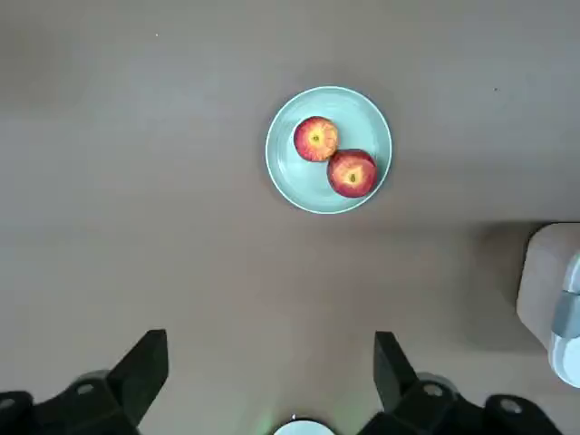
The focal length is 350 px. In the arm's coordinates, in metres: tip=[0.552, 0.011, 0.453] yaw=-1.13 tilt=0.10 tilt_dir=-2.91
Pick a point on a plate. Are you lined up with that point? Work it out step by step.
Plate: pixel (287, 186)
Spot straight below the gripper: (296, 193)
Gap right in the picture ~ -0.015 m
Gap up in the picture ~ 0.011 m
Picture right, in the arm's axes = (cos(yaw), sin(yaw)) = (cos(-1.13), sin(-1.13)) = (0.427, -0.904)
Picture up, in the arm's axes = (-sin(yaw), cos(yaw)) = (0.904, 0.427)
Move = gap right * picture right + gap up * picture up = -0.015 * (0.427, -0.904) + 0.011 * (0.904, 0.427) = (0.004, 0.018) m
Target = tip + move = (0.552, 0.011) + (0.004, 0.018) = (0.556, 0.029) m
Length of the move = sqrt(0.004**2 + 0.018**2) = 0.018 m
Lined up (within 0.02 m)? 0.018 < 0.02, so yes
